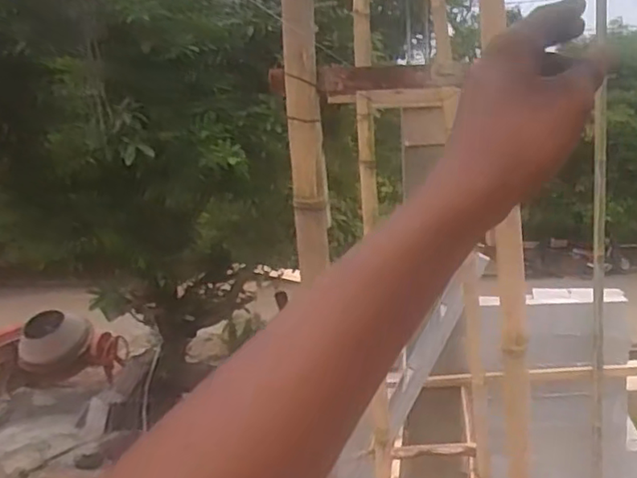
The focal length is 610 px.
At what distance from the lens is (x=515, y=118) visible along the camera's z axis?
288mm

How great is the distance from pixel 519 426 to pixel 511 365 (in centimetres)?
18.7

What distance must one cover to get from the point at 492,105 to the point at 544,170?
42mm

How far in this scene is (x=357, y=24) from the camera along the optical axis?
267.1cm

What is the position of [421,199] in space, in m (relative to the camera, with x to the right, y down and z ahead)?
(0.049, -0.018, 0.275)

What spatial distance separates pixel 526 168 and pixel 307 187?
1.25m

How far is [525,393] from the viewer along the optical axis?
62.62 inches

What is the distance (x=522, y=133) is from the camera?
285mm

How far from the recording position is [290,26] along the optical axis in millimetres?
1417

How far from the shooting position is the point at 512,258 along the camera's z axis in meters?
1.51

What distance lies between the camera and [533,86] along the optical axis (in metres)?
0.29

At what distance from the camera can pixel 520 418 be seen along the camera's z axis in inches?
64.33

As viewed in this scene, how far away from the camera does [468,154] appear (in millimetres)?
286

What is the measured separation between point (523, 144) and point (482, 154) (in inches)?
0.89

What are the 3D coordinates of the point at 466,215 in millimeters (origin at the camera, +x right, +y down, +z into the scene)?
(72, -12, 281)

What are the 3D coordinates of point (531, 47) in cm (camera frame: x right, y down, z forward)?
(11.2, -10.1, 29.8)
